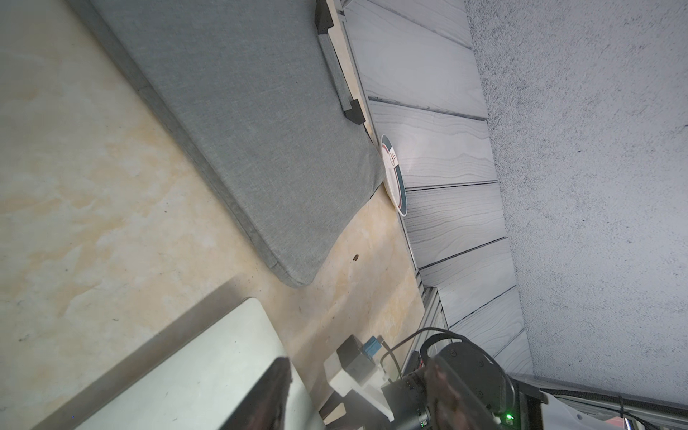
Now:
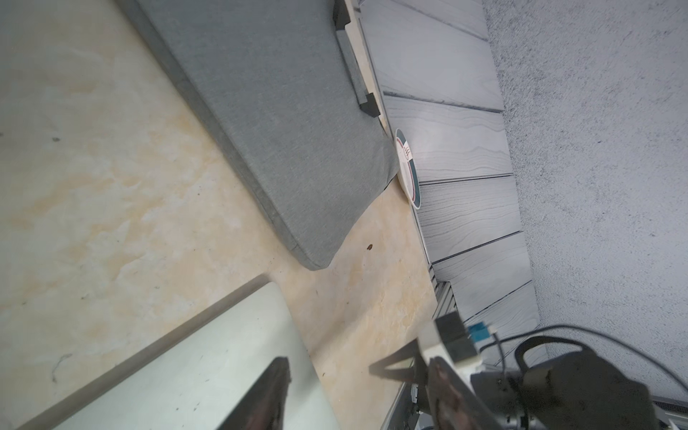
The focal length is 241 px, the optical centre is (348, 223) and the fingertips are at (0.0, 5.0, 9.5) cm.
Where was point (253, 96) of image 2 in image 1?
[227, 104]
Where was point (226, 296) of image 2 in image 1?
[197, 322]
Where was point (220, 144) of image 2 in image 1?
[191, 156]
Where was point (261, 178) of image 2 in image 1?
[237, 193]
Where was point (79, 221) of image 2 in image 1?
[16, 250]
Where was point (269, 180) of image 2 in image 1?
[246, 194]
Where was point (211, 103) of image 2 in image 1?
[178, 112]
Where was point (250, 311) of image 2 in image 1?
[226, 334]
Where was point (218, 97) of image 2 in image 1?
[187, 106]
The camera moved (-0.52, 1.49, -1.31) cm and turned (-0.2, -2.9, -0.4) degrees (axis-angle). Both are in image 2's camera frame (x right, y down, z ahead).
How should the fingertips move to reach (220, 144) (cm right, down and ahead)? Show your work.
Same point in image 1: (191, 156)
Lens distortion: small, but non-square pixels can throw off triangulation
Estimated depth ≈ 24.5 cm
Right of the camera ≈ -13.1 cm
Down from the camera ≈ -7.5 cm
From the fingertips = (right, down, depth) − fingertips = (-13.1, -7.5, 24.5) − (0.0, 5.0, 9.5) = (-13.1, -12.5, 15.0) cm
Between the fingers? no
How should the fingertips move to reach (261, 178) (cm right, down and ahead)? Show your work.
Same point in image 1: (237, 193)
Lens distortion: small, but non-square pixels can throw off triangulation
Estimated depth ≈ 25.2 cm
Right of the camera ≈ -9.2 cm
Down from the camera ≈ -4.4 cm
From the fingertips = (right, down, depth) − fingertips = (-9.2, -4.4, 25.2) − (0.0, 5.0, 9.5) = (-9.2, -9.4, 15.7) cm
Between the fingers? no
